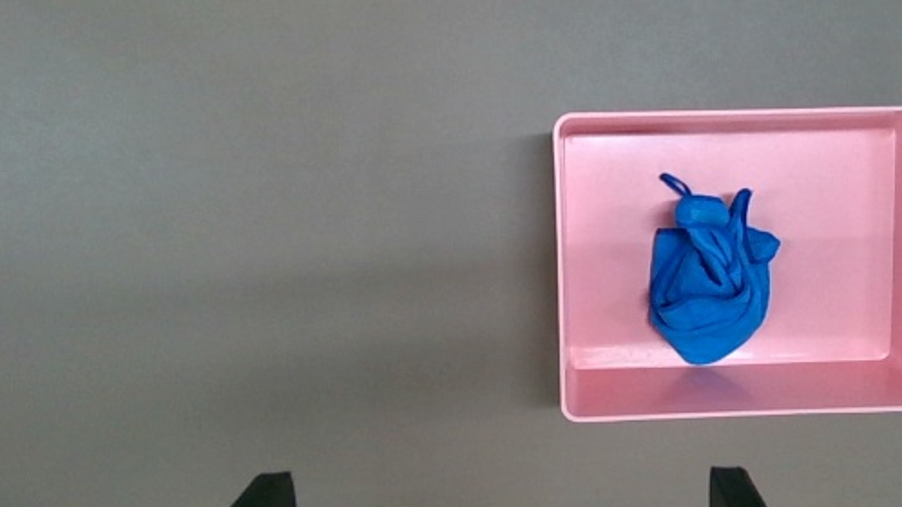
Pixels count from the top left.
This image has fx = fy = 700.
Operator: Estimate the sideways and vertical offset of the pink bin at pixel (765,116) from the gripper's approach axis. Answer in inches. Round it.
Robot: right by 7 in, up by 4 in
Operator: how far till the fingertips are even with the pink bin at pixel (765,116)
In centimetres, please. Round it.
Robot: about 40 cm
